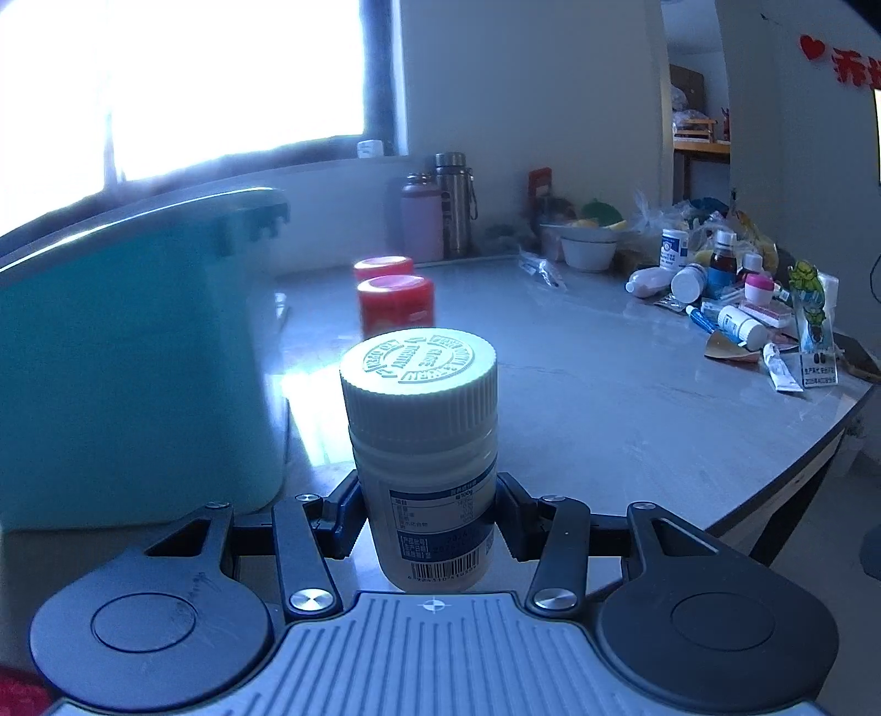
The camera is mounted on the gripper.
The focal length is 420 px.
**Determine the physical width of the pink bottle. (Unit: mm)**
84 mm.

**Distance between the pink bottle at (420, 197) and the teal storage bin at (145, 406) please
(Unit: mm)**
728 mm.

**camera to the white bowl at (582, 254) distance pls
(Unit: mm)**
727 mm.

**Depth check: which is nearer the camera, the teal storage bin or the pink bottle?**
The teal storage bin.

